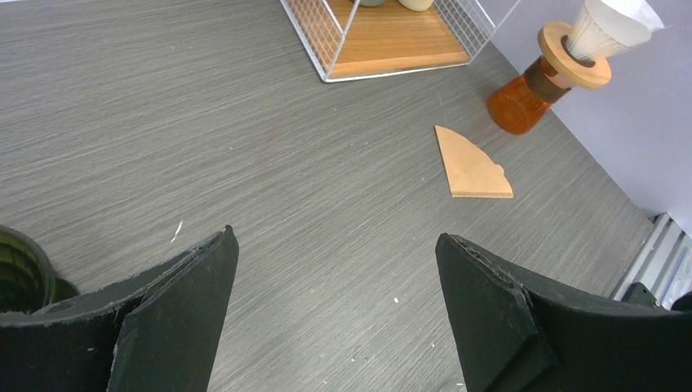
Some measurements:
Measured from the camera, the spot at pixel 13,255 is 24cm away.
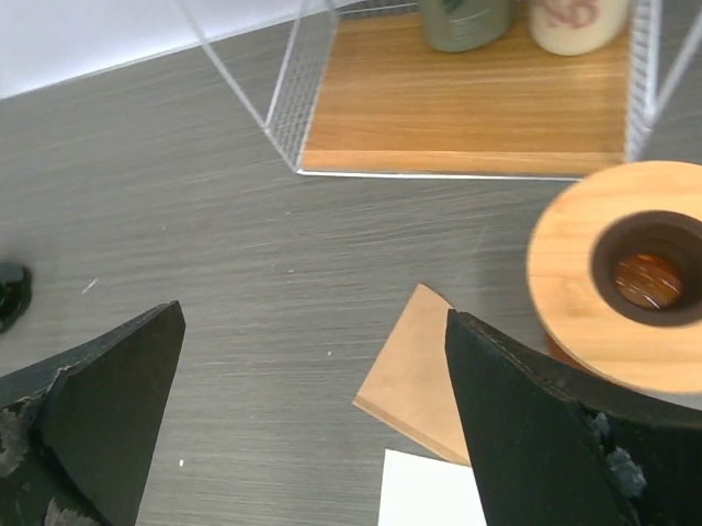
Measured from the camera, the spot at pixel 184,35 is 62cm away.
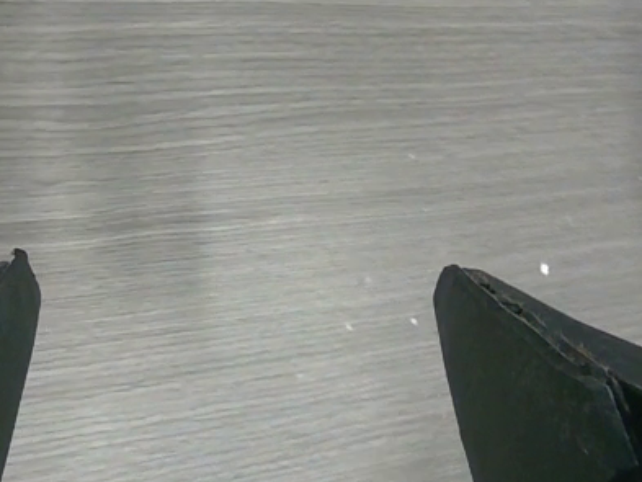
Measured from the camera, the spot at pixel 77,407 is 28cm away.
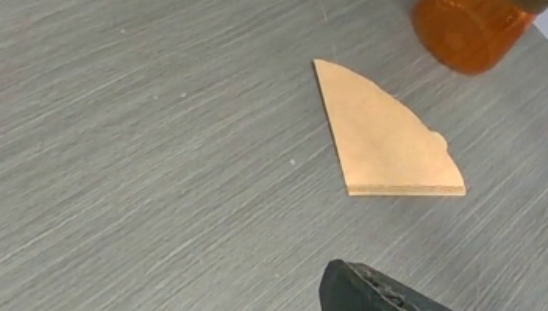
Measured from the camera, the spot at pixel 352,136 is 54cm away.
